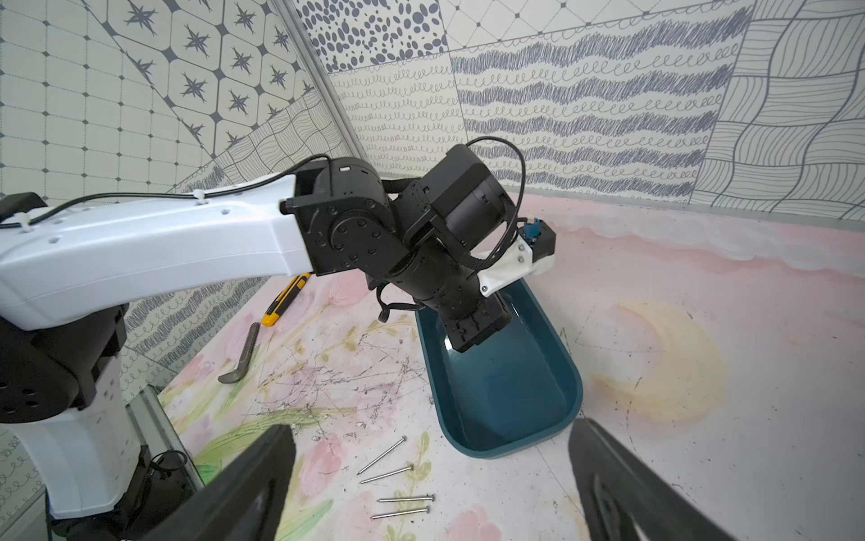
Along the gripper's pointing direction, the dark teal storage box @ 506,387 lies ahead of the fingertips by 23.3 centimeters.
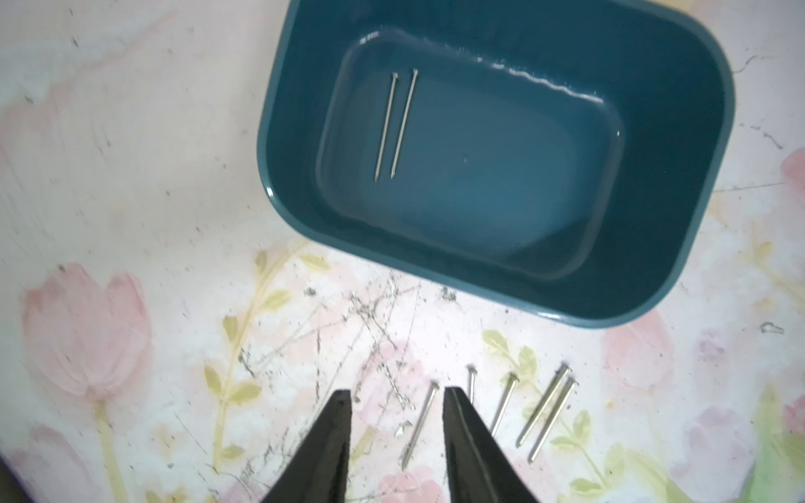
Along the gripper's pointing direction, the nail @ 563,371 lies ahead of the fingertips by 9.5 centimeters.
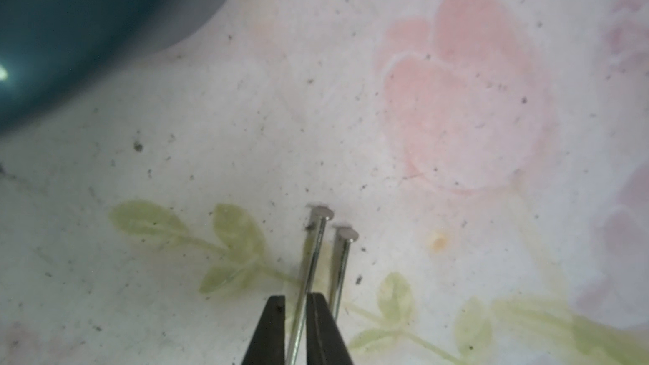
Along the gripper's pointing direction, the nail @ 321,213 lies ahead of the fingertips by 1.2 centimeters.
